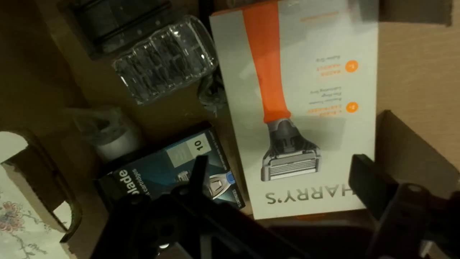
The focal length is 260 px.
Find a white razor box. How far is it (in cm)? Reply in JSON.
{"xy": [306, 82], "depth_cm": 19.9}
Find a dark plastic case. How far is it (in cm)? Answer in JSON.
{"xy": [122, 25], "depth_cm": 20.7}
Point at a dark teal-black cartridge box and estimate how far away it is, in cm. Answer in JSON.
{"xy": [179, 155], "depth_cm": 23.5}
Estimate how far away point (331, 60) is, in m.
0.190
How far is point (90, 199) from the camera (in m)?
0.222
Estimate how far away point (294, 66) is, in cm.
19.4
